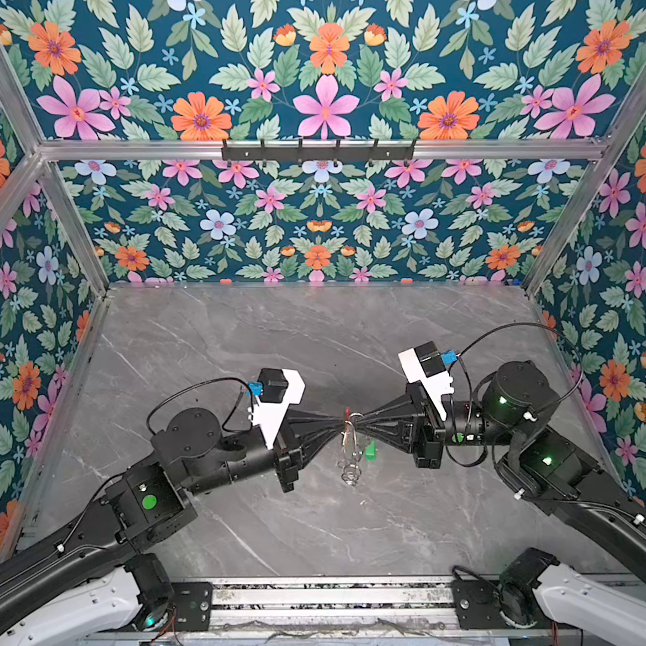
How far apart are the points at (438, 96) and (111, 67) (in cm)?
62.2
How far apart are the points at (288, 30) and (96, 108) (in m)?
0.405
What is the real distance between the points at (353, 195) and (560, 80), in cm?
44.8
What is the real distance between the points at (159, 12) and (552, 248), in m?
1.022
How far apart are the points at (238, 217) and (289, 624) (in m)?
0.848
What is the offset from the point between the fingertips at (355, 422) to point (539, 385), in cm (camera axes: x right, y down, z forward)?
19.5, -5.9, -8.0
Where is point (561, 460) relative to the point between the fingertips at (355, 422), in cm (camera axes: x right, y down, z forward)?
23.0, 3.0, -6.4
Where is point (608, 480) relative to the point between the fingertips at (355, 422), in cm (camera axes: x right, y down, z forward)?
27.1, 4.6, -8.4
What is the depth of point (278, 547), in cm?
82.2
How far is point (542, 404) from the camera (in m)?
0.486
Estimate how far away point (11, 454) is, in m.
0.903
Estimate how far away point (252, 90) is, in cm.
86.8
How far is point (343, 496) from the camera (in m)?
0.879
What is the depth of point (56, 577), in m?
0.452
